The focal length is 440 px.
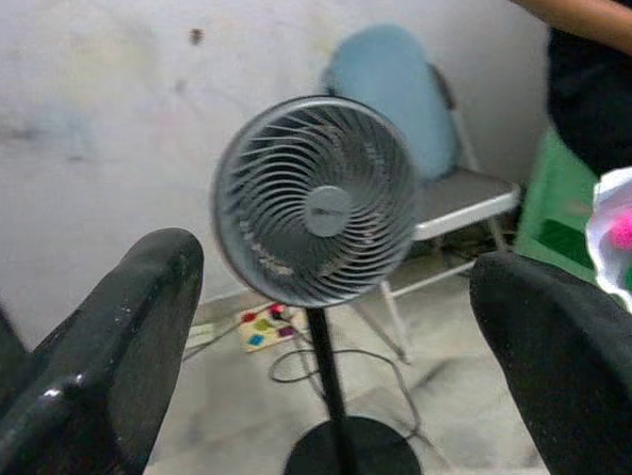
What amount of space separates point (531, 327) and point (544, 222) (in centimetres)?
112.0

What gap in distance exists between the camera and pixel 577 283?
7.5cm

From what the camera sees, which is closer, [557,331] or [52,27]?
[557,331]

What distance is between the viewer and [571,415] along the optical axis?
67 mm

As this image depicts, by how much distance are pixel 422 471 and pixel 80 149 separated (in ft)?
3.647

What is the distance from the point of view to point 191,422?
3.479ft

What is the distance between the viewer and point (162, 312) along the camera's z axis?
2.89 inches

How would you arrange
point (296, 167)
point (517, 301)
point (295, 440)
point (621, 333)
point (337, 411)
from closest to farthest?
point (621, 333) < point (517, 301) < point (296, 167) < point (337, 411) < point (295, 440)

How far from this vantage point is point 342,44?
3.808ft

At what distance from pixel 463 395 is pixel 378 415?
0.210m

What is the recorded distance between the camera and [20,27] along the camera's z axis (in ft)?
3.161

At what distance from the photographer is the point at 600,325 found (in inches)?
2.52

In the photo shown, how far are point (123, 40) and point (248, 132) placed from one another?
785mm

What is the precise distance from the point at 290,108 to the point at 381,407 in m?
0.793

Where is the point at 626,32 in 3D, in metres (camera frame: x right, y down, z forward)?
(0.540, -0.357, 0.753)

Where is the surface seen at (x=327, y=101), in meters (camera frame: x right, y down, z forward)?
(0.013, -0.155, 0.494)

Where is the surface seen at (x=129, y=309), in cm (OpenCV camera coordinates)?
(-2.8, 1.1, 6.5)

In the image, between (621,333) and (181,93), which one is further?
(181,93)

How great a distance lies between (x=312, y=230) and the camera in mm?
516

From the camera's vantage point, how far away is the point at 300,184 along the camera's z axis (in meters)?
0.504

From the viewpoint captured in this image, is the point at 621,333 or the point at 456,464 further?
the point at 456,464

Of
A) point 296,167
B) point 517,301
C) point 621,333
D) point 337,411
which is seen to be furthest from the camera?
point 337,411

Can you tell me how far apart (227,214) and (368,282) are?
0.198 meters
